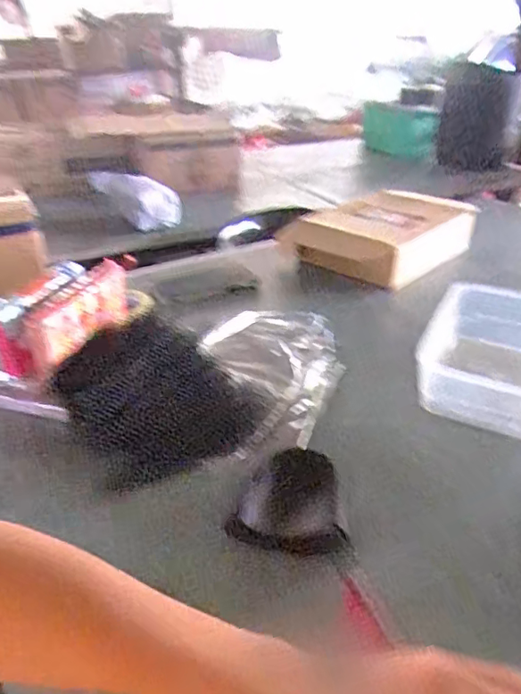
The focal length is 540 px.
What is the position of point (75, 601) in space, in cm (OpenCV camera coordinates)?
(-8.6, 11.8, 24.9)

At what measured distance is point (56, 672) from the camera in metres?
0.244

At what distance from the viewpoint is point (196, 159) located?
2154 mm

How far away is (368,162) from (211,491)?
8.204 feet

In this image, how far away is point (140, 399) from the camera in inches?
23.19

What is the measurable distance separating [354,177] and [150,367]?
7.722ft

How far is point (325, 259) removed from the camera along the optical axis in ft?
2.906

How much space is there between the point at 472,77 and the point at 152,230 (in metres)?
1.674

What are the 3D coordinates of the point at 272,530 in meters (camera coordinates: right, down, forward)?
(0.010, 0.152, 0.446)

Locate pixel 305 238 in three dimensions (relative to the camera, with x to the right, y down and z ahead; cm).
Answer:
(8.4, -20.3, 100.7)

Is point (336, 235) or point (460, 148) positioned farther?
point (460, 148)

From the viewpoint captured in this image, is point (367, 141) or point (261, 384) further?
point (367, 141)

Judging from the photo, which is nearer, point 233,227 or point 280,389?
point 280,389

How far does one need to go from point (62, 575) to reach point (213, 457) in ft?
0.914

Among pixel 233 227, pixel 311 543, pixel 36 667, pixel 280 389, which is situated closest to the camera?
pixel 36 667

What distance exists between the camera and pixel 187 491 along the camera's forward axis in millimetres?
502

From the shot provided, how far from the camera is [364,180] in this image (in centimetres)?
277.0

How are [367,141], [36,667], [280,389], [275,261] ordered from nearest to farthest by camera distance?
[36,667]
[280,389]
[275,261]
[367,141]

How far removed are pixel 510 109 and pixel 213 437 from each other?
102.25 inches

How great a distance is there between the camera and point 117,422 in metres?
0.576

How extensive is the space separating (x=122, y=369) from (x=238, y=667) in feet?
1.426

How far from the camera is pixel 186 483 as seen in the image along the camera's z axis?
512mm

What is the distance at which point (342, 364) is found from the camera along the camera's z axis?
0.684 metres
